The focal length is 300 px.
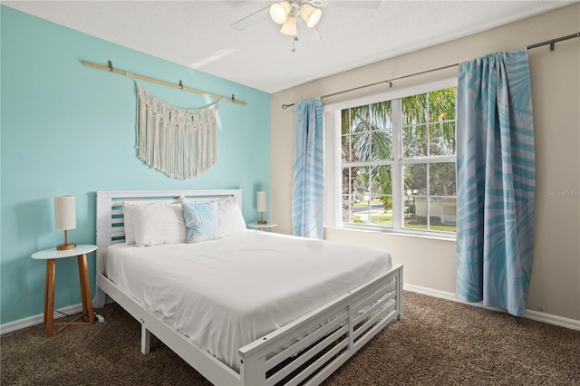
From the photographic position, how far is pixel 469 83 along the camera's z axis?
2.75 m

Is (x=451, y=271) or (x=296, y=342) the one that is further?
(x=451, y=271)

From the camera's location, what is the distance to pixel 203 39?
115 inches

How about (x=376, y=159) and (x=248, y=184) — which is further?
(x=248, y=184)

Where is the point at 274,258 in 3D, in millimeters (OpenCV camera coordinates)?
(-123, 508, 2328)

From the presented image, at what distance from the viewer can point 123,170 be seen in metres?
3.11

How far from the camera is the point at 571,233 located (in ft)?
7.90

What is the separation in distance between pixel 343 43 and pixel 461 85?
120cm

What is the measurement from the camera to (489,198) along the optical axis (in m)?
2.62

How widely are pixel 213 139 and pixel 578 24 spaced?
11.9 feet

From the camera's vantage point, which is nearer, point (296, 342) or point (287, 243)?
point (296, 342)

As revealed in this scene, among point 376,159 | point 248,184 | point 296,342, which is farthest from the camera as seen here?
point 248,184

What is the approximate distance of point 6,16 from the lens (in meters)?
2.42

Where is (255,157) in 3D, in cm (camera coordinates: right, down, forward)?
(-51, -53, 443)

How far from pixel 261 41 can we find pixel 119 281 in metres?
2.54

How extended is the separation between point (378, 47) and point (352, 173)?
1514 mm

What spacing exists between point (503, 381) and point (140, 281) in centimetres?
241

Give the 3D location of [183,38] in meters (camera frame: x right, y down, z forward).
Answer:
(-1.03, -1.49, 2.91)

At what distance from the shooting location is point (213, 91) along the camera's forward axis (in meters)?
3.91

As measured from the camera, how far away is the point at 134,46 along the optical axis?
3086 millimetres

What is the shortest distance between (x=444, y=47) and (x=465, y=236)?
186 centimetres

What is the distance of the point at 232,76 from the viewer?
12.9 ft

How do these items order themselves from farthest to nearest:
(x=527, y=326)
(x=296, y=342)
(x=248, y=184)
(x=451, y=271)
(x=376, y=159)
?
1. (x=248, y=184)
2. (x=376, y=159)
3. (x=451, y=271)
4. (x=527, y=326)
5. (x=296, y=342)
